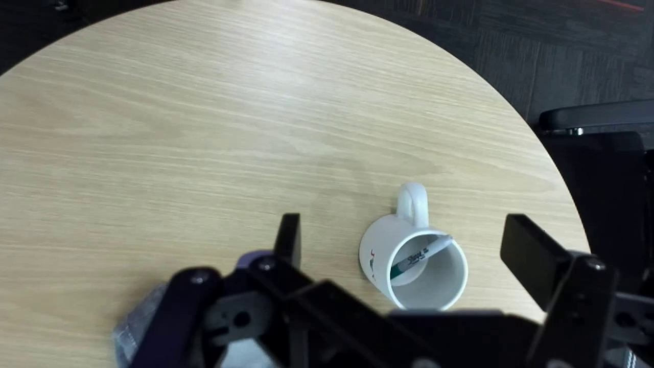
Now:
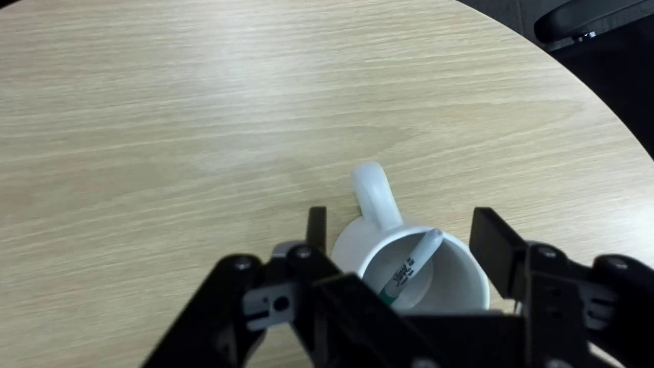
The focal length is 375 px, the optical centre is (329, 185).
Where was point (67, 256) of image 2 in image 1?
[190, 179]
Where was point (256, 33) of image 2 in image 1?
[360, 69]
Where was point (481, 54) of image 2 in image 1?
[501, 132]
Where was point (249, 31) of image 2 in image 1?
[356, 66]
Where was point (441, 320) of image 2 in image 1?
on the gripper
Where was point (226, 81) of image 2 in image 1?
[331, 95]
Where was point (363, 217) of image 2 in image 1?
[395, 215]
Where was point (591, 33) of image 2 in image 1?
[579, 130]
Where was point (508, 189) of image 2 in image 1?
[489, 226]
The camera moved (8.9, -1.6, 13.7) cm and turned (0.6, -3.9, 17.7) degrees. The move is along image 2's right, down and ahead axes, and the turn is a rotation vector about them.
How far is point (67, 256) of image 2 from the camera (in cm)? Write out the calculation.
Match in image 1: (190, 179)
Lens distortion: small
With the camera's turn undone = (190, 179) rotated by (-0.6, 3.9, -17.7) degrees = (223, 221)
Disparity in x = 223 − 67 = 156 px
Pixels from centre = 223 − 329 = -106 px
Depth = (focal length × move right − pixels from centre × move ahead) / disparity = (375 × 8.9 − (-106) × 13.7) / 156 = (3337.5 − (-1452.2)) / 156 = 4789.7 / 156 = 30.7 cm
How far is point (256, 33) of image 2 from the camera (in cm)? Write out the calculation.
Match in image 1: (360, 69)
Lens distortion: small
With the camera's turn undone = (360, 69) rotated by (-0.6, 3.9, -17.7) degrees = (349, 65)
Disparity in x = 349 − 256 = 93 px
Pixels from centre = 349 − 329 = 20 px
Depth = (focal length × move right − pixels from centre × move ahead) / disparity = (375 × 8.9 − 20 × 13.7) / 93 = (3337.5 − 274) / 93 = 3063.5 / 93 = 32.9 cm
